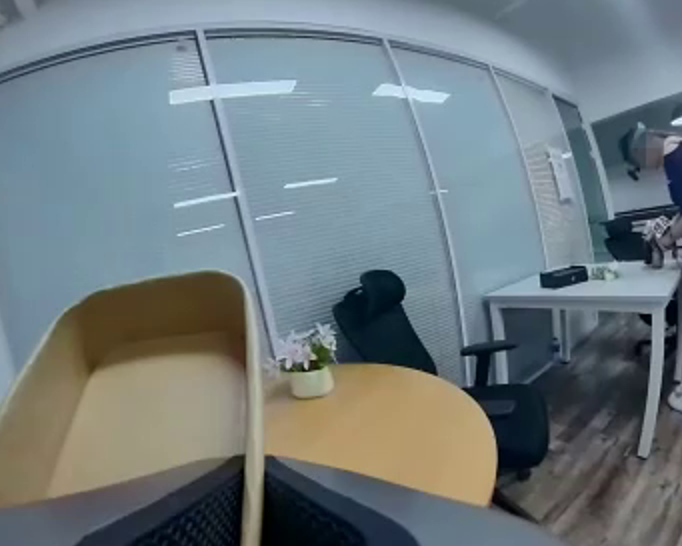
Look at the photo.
- point (223,191) camera range (centimetres): 112.3
- further back: point (457,375) or the container at (151,409): point (457,375)
- closer: point (157,33) or point (335,443): point (335,443)
- distance point (223,191) to the container at (151,409) (centimetres): 114.1
